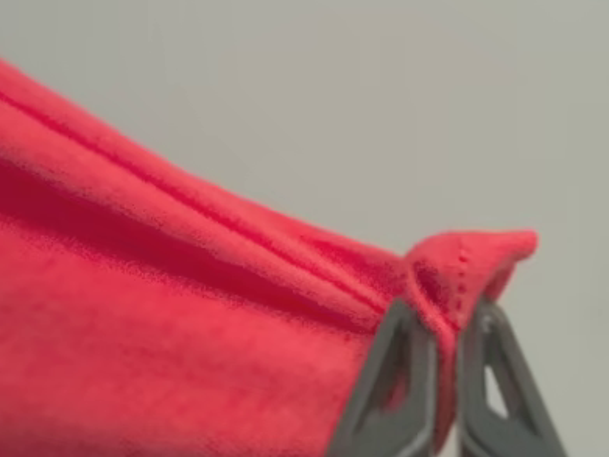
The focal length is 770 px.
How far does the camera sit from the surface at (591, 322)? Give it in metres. 0.346 metres
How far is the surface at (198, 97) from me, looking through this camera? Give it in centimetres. 35.7 centimetres
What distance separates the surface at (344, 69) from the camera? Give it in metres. 0.333 metres
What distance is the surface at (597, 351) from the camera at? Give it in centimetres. 35.1 centimetres
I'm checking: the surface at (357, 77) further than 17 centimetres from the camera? yes
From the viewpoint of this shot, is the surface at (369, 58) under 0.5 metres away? yes
